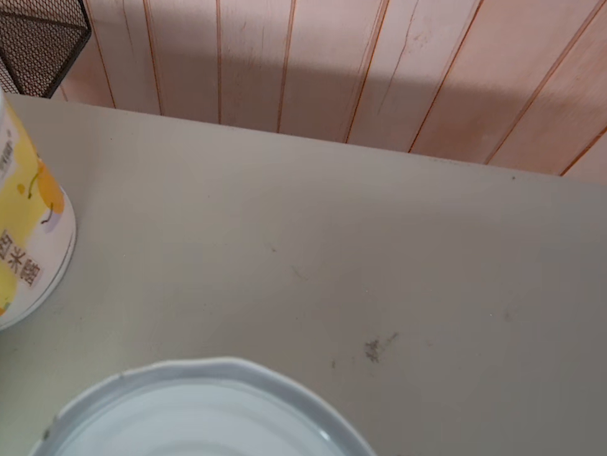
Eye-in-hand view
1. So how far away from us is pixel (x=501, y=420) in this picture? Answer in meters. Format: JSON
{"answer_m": 0.145}
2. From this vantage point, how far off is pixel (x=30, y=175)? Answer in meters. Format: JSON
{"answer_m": 0.118}
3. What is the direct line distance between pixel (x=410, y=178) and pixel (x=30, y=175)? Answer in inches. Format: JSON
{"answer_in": 5.7}
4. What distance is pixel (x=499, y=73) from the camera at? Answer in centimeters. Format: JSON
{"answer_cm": 41.5}
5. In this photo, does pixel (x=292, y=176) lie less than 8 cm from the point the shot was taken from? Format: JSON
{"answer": false}
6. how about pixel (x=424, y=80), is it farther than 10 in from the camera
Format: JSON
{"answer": true}
